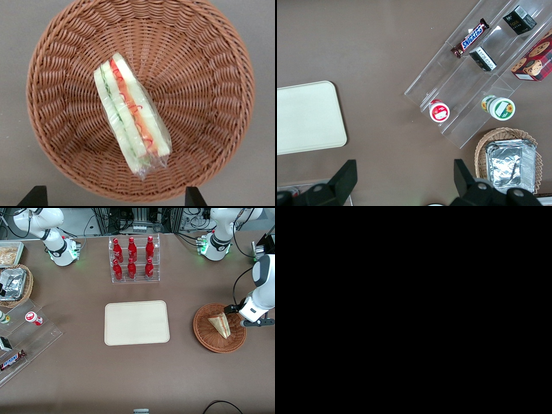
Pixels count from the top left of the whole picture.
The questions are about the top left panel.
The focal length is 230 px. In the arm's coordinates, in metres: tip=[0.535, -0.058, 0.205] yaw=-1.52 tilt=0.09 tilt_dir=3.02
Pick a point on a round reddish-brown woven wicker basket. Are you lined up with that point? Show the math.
Round reddish-brown woven wicker basket: at (211, 57)
Where the gripper would land: (125, 142)
Offset right in the image ≈ 0.116 m
Offset up in the image ≈ 0.086 m
Image right, in the arm's axes = (cos(yaw), sin(yaw)) = (cos(-1.52), sin(-1.52)) = (0.051, -0.999)
Image up, in the arm's axes = (-sin(yaw), cos(yaw)) = (0.999, 0.051)
Move = offset right * image right + offset up * image up = 0.116 * (0.051, -0.999) + 0.086 * (0.999, 0.051) = (0.092, -0.111) m
Goal = tip + move = (0.535, -0.058) + (0.092, -0.111) = (0.627, -0.169) m
Distance to move = sqrt(0.092^2 + (-0.111)^2) = 0.144 m
Lined up (within 0.02 m)? 0.144 >= 0.02, so no
